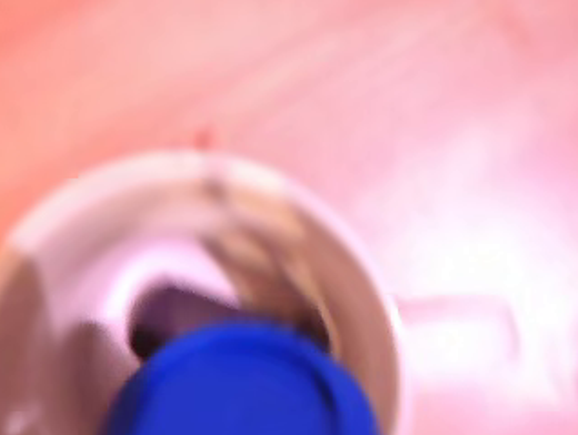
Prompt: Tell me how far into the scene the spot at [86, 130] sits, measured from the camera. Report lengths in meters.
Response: Roughly 0.231 meters

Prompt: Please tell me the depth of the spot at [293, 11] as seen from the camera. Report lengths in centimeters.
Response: Roughly 23.9 centimeters

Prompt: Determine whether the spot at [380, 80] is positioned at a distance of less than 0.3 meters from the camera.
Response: Yes

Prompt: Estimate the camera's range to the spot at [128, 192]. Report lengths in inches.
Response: Roughly 6.0 inches

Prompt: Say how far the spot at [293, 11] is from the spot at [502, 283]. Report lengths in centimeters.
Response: Roughly 9.5 centimeters

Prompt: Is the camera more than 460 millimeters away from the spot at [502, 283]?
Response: No

